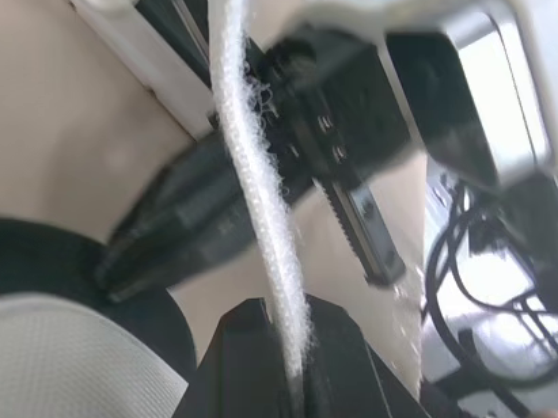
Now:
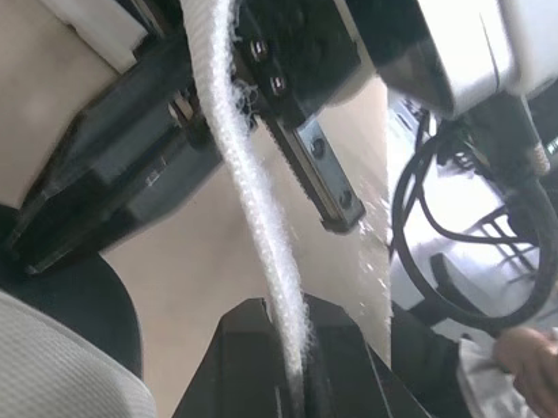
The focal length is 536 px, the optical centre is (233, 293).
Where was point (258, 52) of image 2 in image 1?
[326, 126]
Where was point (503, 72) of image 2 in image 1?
[539, 154]
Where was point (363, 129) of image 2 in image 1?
[402, 201]
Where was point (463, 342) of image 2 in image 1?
out of view
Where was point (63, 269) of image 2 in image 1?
[141, 298]
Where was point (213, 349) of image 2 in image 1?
on the gripper
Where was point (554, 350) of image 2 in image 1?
out of view
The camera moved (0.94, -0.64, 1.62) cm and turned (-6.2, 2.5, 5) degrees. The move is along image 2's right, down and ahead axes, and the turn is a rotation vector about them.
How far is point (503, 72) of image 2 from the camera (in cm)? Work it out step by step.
In image 1: (539, 154)
Lens distortion: small
Without the rotation = (539, 154) rotated by (6.2, -2.5, -5) degrees = (504, 68)
Shift in y = 68 - 72 = -4 px, too small to triangulate
Depth by eye: about 9.2 cm
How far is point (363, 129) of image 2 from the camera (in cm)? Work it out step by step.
In image 1: (402, 201)
Lens distortion: small
Without the rotation = (402, 201) rotated by (6.2, -2.5, -5) degrees = (369, 128)
Shift in x = 369 - 363 = 6 px, too small to triangulate
Depth by eye: about 41.1 cm
